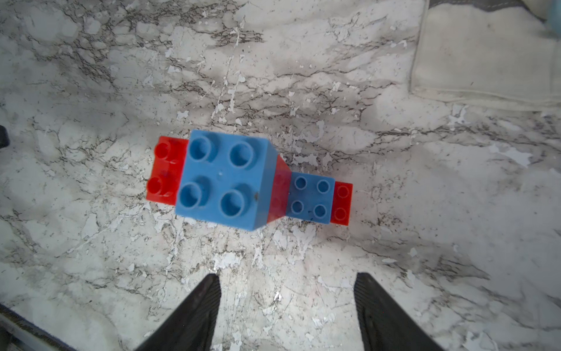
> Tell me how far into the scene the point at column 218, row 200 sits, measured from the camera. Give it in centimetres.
7.1 centimetres
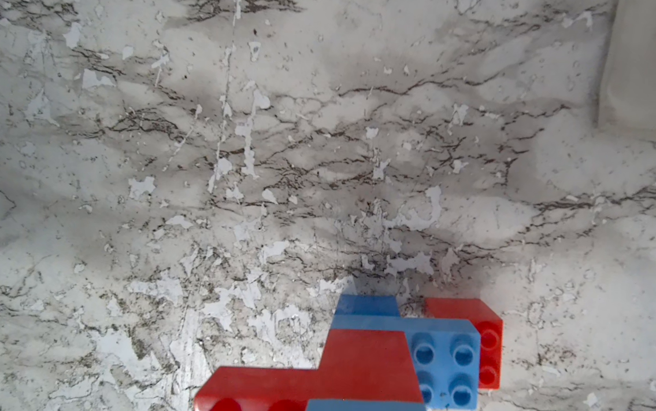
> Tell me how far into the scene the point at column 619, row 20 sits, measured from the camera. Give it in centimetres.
19.8 centimetres
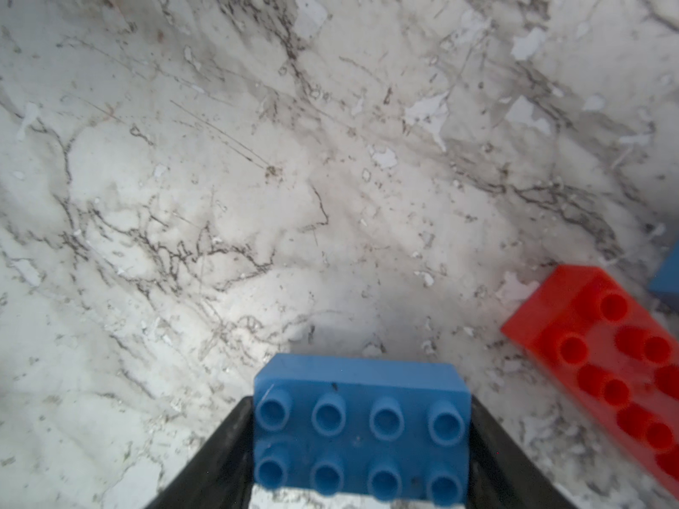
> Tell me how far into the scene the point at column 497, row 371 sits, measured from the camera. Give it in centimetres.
10.3 centimetres
